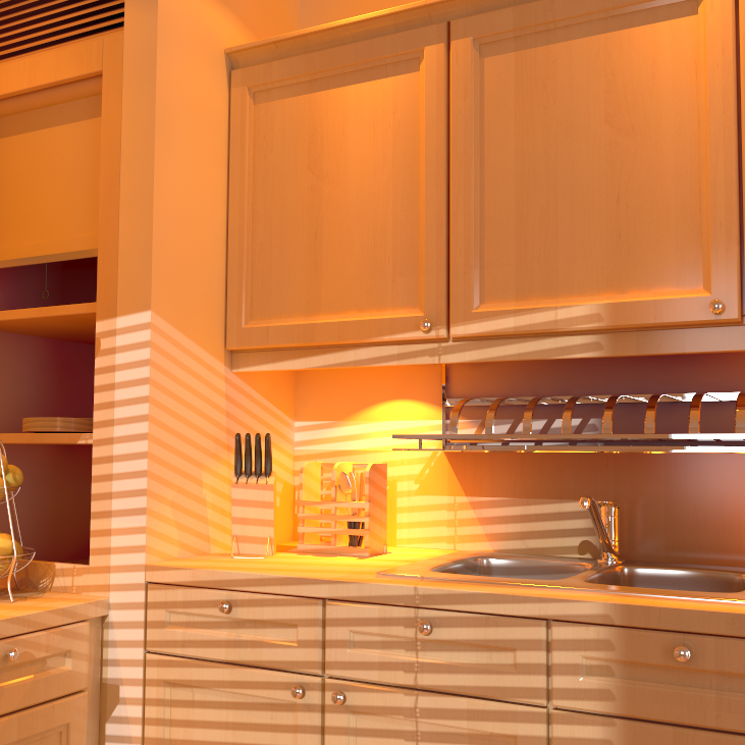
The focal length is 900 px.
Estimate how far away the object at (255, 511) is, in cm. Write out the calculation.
Opposite edges: (253, 475), (254, 557)
Actual span ≈ 19.6 cm
Span in pixels = √((254 − 253)² + (557 − 475)²) = 82 px
Distance from the camera = focal length × actual span / span in pixels = 900 × 19.6 / 82 = 215.1 cm
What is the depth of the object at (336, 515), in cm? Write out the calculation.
Opposite edges: (342, 461), (342, 555)
Actual span ≈ 23.2 cm
Span in pixels = 555 − 461 = 94 px
Distance from the camera = focal length × actual span / span in pixels = 900 × 23.2 / 94 = 222.1 cm
